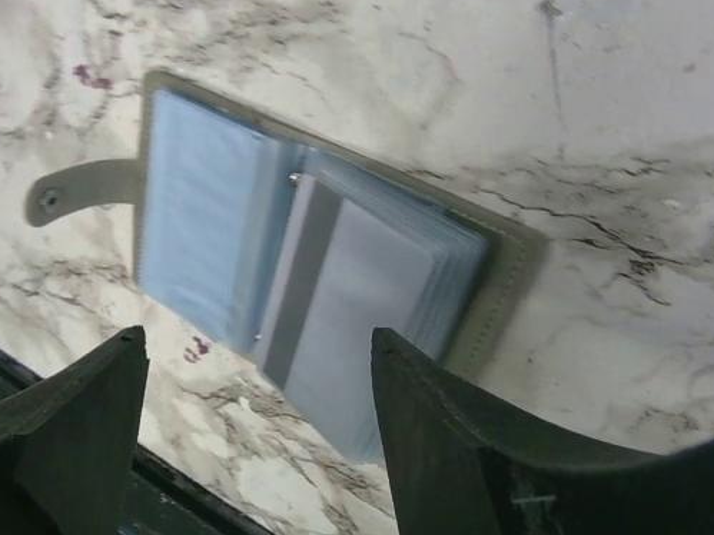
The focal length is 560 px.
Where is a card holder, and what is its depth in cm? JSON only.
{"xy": [266, 222], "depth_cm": 20.4}
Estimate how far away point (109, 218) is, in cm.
27.7
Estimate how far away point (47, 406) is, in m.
0.092
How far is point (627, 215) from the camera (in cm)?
14.4
